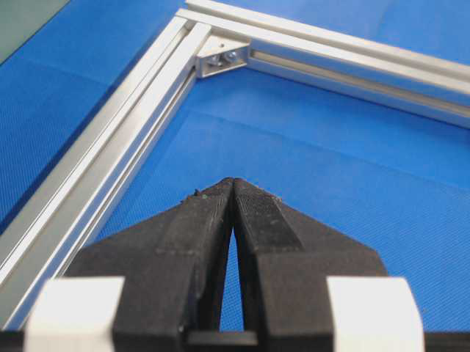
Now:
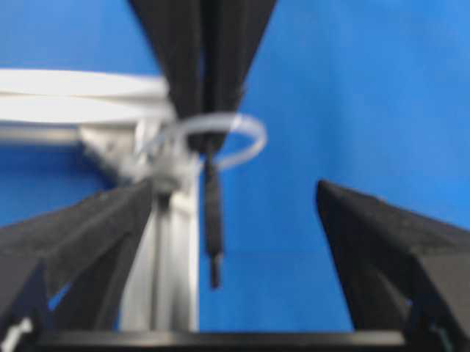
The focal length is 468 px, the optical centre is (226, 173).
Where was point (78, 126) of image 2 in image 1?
out of view
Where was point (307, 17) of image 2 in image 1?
out of view
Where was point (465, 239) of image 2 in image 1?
on the gripper
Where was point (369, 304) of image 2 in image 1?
on the gripper
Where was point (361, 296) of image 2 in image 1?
on the gripper
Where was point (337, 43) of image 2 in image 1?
out of view
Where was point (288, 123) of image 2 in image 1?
out of view
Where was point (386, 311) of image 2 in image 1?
on the gripper
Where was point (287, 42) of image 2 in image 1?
out of view
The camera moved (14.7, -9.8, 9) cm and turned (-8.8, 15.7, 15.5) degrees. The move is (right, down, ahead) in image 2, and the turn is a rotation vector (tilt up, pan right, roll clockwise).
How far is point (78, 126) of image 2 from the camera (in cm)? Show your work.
Same point in image 1: out of view, so can't triangulate
Estimated depth ≈ 22.9 cm
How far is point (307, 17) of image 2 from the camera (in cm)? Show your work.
Same point in image 1: out of view, so can't triangulate
Estimated depth ≈ 33.0 cm
